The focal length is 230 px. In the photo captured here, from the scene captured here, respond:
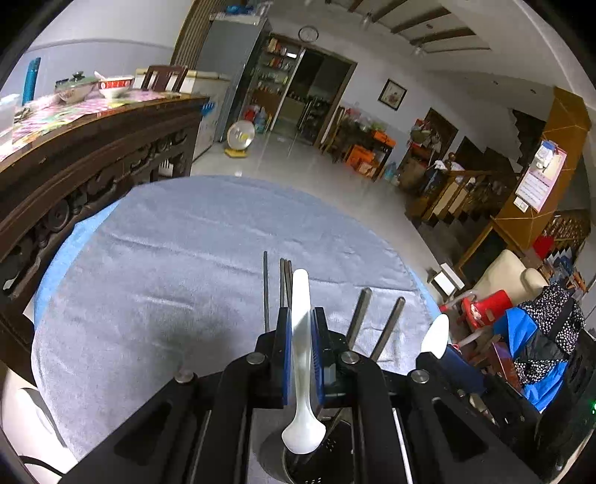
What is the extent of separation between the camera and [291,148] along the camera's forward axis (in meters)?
3.437

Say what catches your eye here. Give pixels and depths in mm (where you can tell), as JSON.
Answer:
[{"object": "white spoon", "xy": [300, 335], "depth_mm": 113}, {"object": "dark holder cup", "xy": [317, 458]}, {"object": "grey cloth", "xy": [168, 279], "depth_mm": 313}]

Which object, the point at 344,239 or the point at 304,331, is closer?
the point at 304,331

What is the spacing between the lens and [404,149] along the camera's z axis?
4.035 metres

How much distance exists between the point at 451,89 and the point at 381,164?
260.9 cm

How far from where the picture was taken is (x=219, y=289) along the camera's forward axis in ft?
1.124

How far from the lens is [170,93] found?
1.845 feet

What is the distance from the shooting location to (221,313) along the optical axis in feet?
1.026

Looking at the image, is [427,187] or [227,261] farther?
[427,187]

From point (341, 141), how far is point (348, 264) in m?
3.975

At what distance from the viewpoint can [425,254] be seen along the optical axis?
7.837 ft

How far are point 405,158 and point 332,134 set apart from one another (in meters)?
1.670

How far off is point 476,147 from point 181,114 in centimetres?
585.8

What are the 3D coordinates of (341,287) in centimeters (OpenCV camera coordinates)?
(8.8, 6.3, 45.3)

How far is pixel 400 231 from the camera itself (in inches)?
100.87

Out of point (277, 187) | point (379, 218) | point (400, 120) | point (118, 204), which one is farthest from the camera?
point (400, 120)

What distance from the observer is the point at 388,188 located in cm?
392.5

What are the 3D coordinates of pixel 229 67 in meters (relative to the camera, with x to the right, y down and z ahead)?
(-0.758, -2.101, 1.805)
